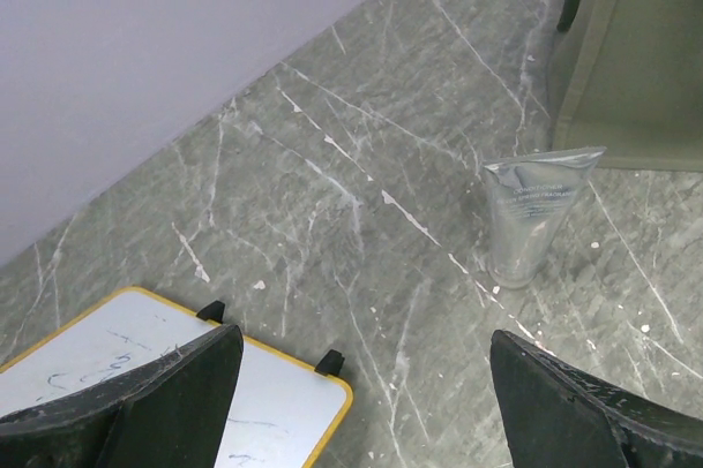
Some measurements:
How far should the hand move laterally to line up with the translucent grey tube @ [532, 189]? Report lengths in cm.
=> right by 11.0
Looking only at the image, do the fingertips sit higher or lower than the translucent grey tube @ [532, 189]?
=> Lower.
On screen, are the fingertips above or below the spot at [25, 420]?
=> Above.
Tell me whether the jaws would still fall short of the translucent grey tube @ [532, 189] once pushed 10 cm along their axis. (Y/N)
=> Y.
